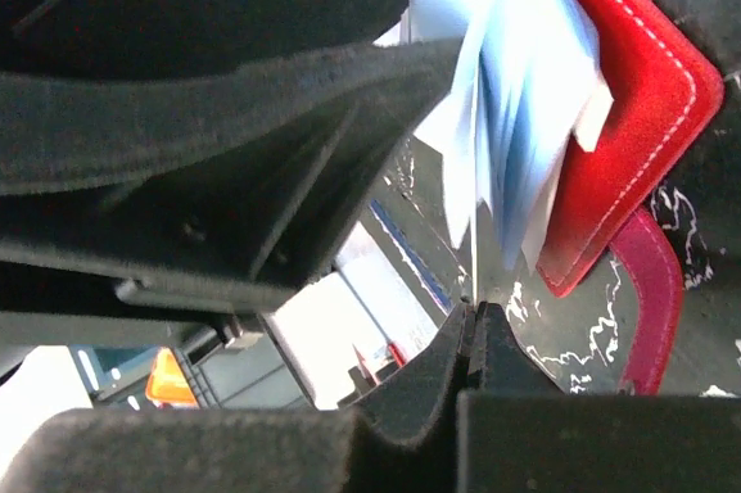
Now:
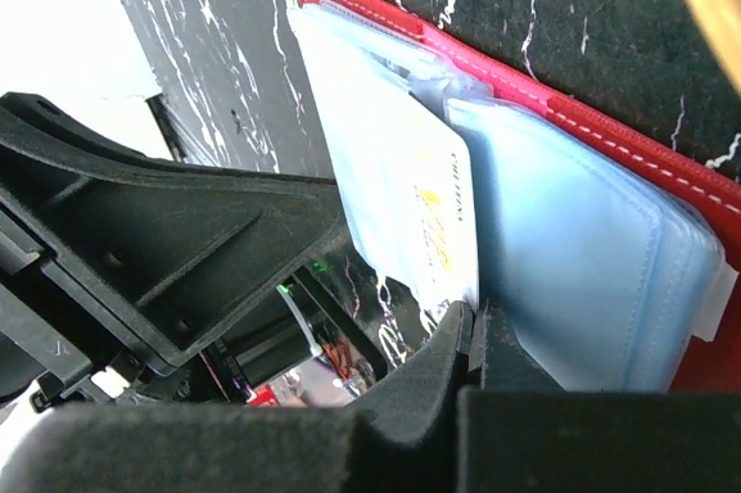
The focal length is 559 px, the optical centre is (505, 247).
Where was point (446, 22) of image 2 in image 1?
out of view
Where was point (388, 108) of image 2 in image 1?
out of view
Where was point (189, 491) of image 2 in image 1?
on the gripper
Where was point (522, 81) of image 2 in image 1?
out of view
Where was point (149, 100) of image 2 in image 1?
out of view
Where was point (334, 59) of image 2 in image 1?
out of view
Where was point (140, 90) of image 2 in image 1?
out of view
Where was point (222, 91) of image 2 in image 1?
out of view
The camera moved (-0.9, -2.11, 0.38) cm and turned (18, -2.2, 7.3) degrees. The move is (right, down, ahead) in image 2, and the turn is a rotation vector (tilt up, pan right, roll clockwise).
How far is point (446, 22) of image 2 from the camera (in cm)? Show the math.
In image 1: out of view, so can't triangulate
Depth by eye ≈ 12.5 cm
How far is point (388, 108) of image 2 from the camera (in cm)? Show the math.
In image 1: out of view, so can't triangulate
Depth by eye ≈ 13.7 cm
